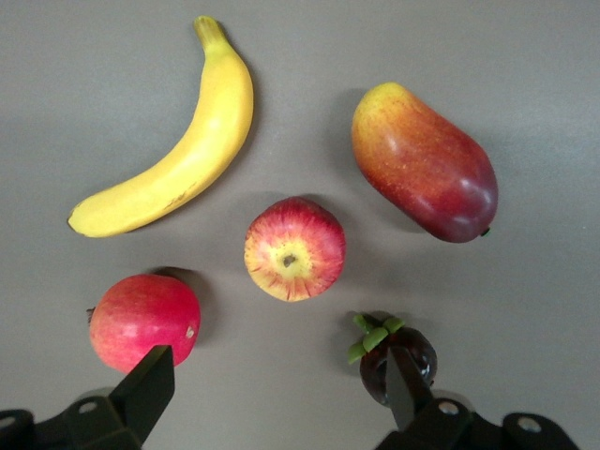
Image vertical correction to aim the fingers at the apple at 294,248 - up
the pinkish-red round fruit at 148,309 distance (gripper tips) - 13 cm
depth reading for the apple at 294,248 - 24 cm
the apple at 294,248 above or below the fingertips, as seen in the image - above
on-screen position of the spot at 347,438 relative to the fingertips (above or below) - below
